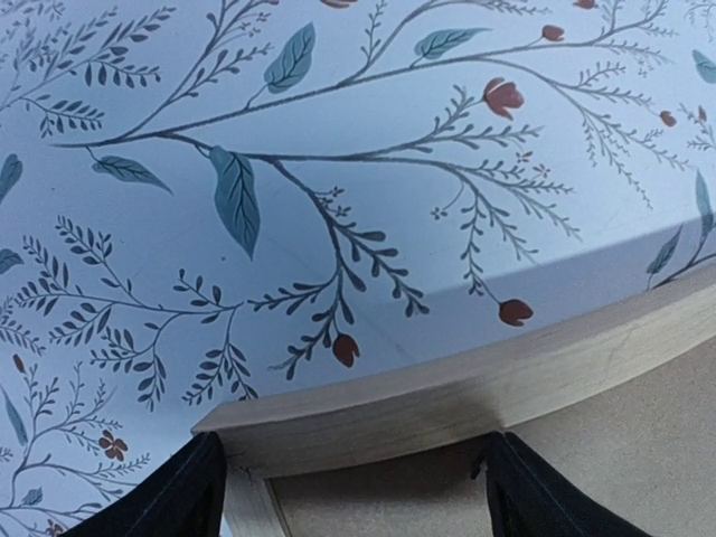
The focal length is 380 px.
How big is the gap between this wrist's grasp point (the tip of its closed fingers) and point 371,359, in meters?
0.033

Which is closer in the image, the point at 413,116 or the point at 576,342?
the point at 576,342

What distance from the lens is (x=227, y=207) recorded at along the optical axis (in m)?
0.122

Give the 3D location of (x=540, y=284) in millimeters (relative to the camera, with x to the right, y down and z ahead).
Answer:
(62, 7, 117)

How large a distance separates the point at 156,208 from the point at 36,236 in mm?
68

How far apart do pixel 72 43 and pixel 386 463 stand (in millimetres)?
224

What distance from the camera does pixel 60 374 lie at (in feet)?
0.408

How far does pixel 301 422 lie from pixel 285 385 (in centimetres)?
3.1

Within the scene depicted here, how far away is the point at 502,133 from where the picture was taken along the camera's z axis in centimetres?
11.8

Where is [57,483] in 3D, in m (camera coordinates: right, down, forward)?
(-0.144, 0.107, 0.124)

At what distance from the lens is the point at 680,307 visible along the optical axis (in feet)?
0.285

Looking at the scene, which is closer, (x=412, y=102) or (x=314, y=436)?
(x=314, y=436)

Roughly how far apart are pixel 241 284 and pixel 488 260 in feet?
0.265

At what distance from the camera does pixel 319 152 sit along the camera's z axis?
121 mm

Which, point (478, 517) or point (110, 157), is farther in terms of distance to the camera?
point (110, 157)

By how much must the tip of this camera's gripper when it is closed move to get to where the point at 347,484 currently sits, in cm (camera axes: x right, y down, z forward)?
(-0.3, 1.9, 1.4)

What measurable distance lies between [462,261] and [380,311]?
3.1cm

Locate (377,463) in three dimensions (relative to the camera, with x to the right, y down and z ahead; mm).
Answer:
(7, 62, 107)

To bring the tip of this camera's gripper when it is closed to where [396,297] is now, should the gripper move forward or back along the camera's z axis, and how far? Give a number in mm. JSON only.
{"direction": "forward", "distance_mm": 26}

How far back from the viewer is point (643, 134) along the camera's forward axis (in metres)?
0.116

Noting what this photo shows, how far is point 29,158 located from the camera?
0.417 ft

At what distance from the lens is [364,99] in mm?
121

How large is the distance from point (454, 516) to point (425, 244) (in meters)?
0.092

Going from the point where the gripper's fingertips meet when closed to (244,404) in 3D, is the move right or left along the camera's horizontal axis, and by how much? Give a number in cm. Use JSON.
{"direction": "left", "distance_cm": 3.6}

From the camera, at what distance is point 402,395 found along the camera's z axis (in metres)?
0.090
